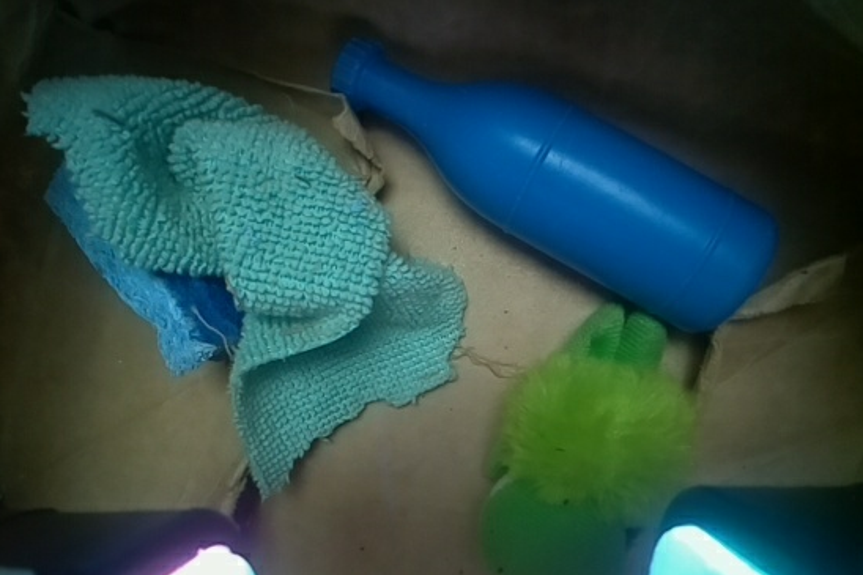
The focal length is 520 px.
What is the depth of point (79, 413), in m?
0.16
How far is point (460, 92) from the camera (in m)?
0.12
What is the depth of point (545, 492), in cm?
11.5
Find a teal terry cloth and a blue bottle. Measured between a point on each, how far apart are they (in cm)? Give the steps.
Teal terry cloth: at (197, 185), depth ≈ 10.8 cm
Blue bottle: at (618, 210), depth ≈ 11.1 cm
Offset across the image ≈ 9.0 cm
Depth offset = 11.1 - 10.8 = 0.3 cm
Straight-line distance = √(offset across the image² + depth offset²) = √(9.0² + 0.3²) = 9.0 cm
